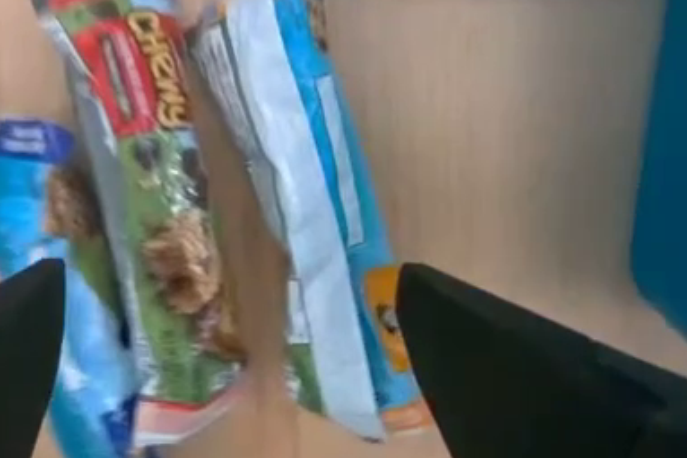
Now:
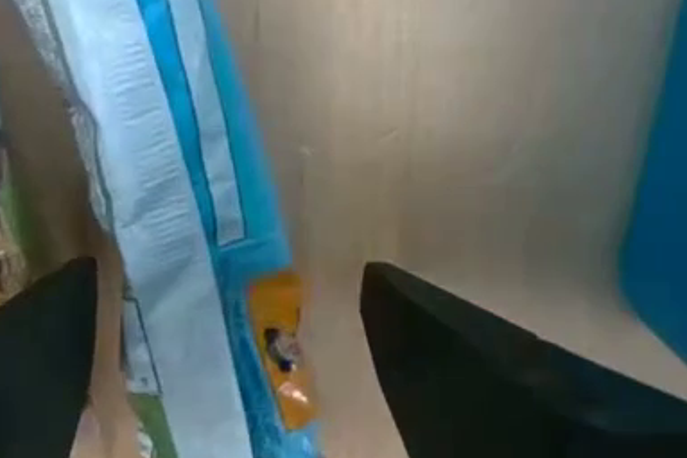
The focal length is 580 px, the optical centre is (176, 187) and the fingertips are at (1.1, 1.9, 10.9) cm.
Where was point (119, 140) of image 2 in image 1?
[291, 181]
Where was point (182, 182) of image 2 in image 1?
[327, 205]
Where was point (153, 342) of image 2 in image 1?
[308, 308]
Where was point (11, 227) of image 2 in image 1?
[213, 236]
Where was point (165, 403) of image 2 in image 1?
[314, 349]
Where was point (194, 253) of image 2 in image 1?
[335, 251]
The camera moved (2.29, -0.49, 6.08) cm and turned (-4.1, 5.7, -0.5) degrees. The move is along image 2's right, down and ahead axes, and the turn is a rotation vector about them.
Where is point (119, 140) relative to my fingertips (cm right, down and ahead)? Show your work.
Match in image 1: (291, 181)
Lens distortion: small
Without the rotation = (291, 181) rotated by (4.1, -5.7, 0.5) degrees = (232, 140)
Parallax in x = 232 − 119 = 113 px
Pixels from centre = 232 − 176 = 56 px
Depth = (focal length × move right − pixels from centre × move ahead) ÷ parallax = (580 × 2.29 − 56 × 6.08) ÷ 113 = (1328.2 − 340.48) ÷ 113 = 987.72 ÷ 113 = 8.7 cm
Right of the camera = (x − centre x) × depth ÷ focal length = (119 − 176) × 8.7 ÷ 580 = -0.9 cm
Down from the camera = (y − centre y) × depth ÷ focal length = (140 − 187) × 8.7 ÷ 580 = -0.7 cm
Offset = (right, down, depth) − fingertips = (-0.9, -0.7, 8.7) − (1.1, 1.9, 10.9) = (-2.0, -2.6, -2.2) cm
Between the fingers? no
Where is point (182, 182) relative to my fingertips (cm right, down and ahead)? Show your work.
Match in image 1: (327, 205)
Lens distortion: small
Without the rotation = (327, 205) rotated by (4.1, -5.7, 0.5) degrees = (267, 165)
Parallax in x = 267 − 182 = 85 px
Pixels from centre = 267 − 176 = 91 px
Depth = (focal length × move right − pixels from centre × move ahead) ÷ parallax = (580 × 2.29 − 91 × 6.08) ÷ 85 = (1328.2 − 553.28) ÷ 85 = 774.92 ÷ 85 = 9.1 cm
Right of the camera = (x − centre x) × depth ÷ focal length = (182 − 176) × 9.1 ÷ 580 = 0.1 cm
Down from the camera = (y − centre y) × depth ÷ focal length = (182 − 187) × 9.1 ÷ 580 = -0.1 cm
Offset = (right, down, depth) − fingertips = (0.1, -0.1, 9.1) − (1.1, 1.9, 10.9) = (-1.0, -2.0, -1.8) cm
Between the fingers? no
